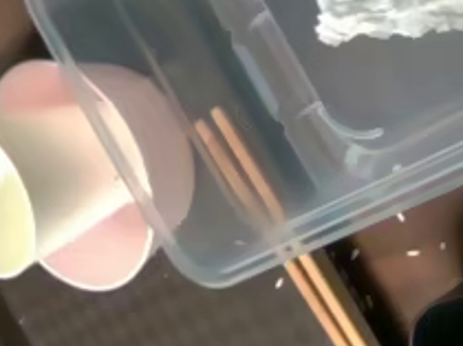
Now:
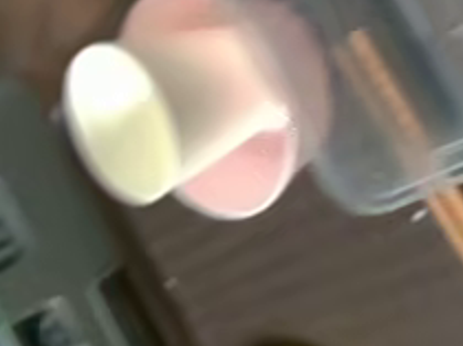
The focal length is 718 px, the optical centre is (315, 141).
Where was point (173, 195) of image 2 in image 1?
[36, 269]
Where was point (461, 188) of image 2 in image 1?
[315, 255]
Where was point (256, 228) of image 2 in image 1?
[122, 302]
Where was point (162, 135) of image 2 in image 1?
[22, 211]
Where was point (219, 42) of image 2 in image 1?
[80, 121]
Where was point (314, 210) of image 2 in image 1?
[181, 280]
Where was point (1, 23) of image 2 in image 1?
out of view
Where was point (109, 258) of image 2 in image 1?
out of view
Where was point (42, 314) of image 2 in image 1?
out of view
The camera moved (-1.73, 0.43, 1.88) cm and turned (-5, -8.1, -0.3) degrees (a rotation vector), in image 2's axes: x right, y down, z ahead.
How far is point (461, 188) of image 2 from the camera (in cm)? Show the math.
In image 1: (315, 255)
Lens distortion: small
Corrected for the turn = (315, 255) rotated by (5, 8.1, 0.3) degrees = (416, 192)
Disparity in x = 416 − 461 = -45 px
Pixels from centre = 416 − 315 = 101 px
Depth = (focal length × move right − pixels from centre × move ahead) / disparity = (718 × (-1.73) − 101 × 1.88) / (-45) = (-1242.14 − 189.88) / (-45) = -1432.02 / (-45) = 31.8 cm
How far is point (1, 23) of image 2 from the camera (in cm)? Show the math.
In image 1: out of view, so can't triangulate
Estimated depth ≈ 55.0 cm
